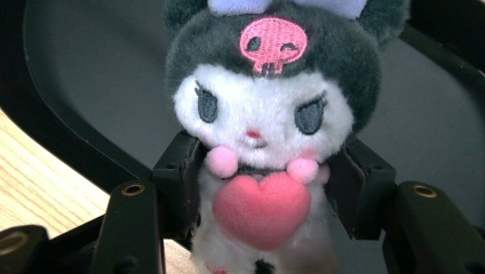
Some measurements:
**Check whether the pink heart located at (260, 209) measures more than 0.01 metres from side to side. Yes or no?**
Yes.

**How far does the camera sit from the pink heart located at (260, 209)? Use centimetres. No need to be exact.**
The pink heart located at (260, 209) sits about 7 centimetres away.

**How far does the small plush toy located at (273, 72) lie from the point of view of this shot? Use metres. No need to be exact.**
Maybe 0.07 metres.

